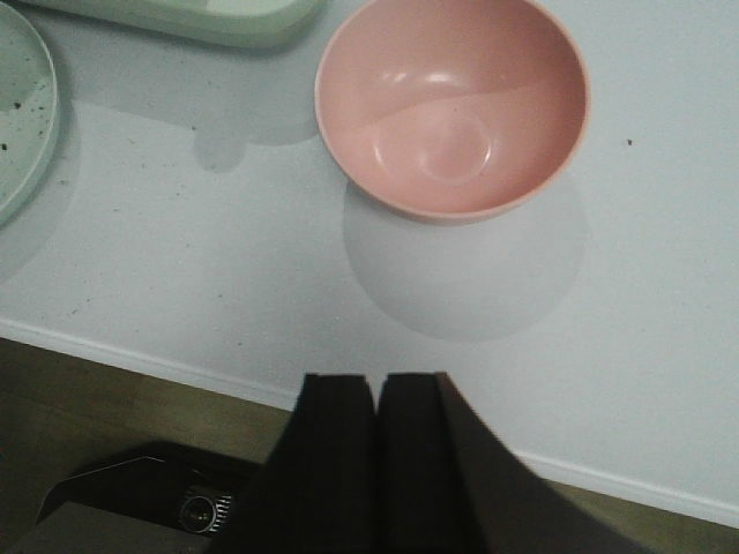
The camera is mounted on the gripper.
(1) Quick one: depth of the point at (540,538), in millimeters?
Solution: 65
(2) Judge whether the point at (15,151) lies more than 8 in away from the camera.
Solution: yes
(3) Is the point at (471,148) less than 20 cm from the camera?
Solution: no
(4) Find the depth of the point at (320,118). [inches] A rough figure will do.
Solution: 11
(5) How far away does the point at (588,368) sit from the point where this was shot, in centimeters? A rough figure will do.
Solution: 29
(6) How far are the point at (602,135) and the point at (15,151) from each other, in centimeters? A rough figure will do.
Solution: 34
